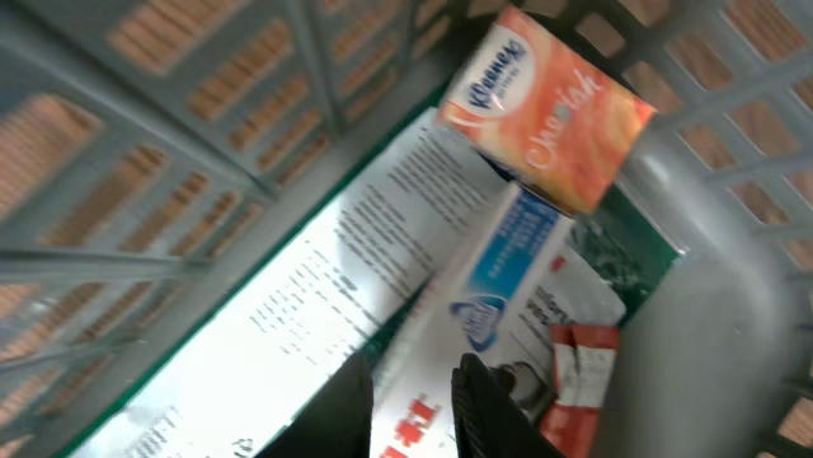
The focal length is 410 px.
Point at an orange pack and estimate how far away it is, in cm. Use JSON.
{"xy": [546, 113], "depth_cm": 16.0}
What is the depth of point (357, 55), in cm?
12.2
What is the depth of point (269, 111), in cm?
10.6
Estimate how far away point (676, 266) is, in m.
0.202
